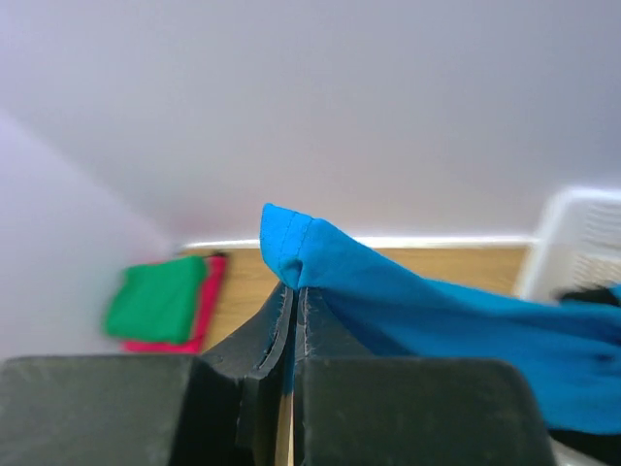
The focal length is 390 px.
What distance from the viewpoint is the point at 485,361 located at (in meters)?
0.034

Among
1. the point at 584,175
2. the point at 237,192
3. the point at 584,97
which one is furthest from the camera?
the point at 237,192

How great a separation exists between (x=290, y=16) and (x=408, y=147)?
231 millimetres

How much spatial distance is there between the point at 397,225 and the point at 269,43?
1.298ft

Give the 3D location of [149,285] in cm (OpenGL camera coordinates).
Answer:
(-36.5, -11.3, -85.7)

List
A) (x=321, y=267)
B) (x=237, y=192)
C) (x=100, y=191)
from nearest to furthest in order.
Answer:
(x=321, y=267), (x=237, y=192), (x=100, y=191)

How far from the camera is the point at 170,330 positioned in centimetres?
75.9

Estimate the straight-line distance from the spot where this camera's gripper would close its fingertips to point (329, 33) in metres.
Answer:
0.378

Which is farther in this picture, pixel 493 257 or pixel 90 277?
pixel 90 277

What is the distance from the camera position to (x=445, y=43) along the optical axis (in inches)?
15.66

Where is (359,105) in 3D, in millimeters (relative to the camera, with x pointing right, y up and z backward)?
(62, 173, -508)

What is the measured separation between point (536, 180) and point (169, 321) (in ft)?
2.284

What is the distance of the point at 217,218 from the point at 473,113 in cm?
64.1

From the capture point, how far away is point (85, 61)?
1.988 feet

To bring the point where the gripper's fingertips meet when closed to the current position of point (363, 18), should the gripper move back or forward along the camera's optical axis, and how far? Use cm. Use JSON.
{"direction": "forward", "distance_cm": 25.7}

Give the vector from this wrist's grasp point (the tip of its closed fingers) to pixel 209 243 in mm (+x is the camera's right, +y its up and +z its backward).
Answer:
(-264, 0, -851)

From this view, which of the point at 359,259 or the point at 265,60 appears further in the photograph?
the point at 265,60

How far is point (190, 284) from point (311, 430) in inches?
32.36

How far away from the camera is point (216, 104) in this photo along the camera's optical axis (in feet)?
1.954

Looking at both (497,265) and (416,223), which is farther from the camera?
(416,223)

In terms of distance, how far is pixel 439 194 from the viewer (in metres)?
0.608

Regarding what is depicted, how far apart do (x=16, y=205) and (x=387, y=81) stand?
0.713 meters

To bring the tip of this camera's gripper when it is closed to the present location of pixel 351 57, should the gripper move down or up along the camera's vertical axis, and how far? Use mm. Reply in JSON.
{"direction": "up", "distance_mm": 229}

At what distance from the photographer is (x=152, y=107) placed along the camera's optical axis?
65.0cm

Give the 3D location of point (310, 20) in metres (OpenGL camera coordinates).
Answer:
(-0.002, 0.241, -0.427)

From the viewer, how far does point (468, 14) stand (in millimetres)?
367

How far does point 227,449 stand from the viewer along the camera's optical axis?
0.045m
